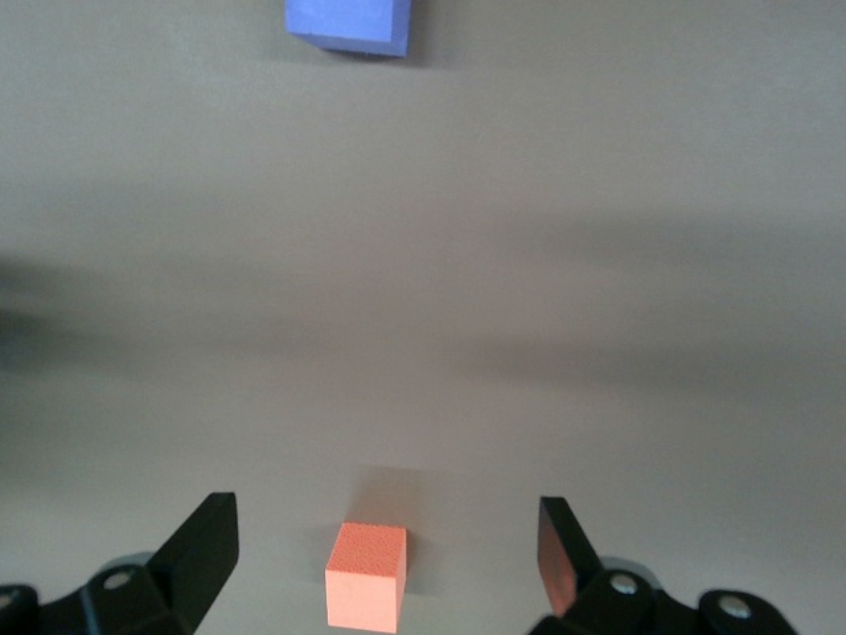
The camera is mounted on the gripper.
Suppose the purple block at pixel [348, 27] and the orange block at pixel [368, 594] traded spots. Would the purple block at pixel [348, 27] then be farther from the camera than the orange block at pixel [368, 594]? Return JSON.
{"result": "yes"}
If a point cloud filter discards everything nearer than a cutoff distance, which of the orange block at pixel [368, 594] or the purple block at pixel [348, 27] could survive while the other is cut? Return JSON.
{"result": "the orange block"}
